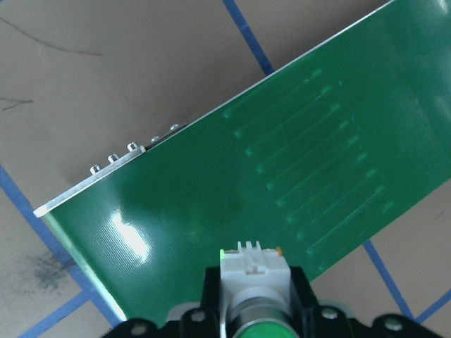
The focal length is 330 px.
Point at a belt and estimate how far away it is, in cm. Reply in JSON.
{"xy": [296, 176], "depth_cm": 24.7}
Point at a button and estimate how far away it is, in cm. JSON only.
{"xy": [256, 289], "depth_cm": 14.0}
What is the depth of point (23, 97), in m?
0.266
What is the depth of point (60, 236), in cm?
21.4
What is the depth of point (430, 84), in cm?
26.8
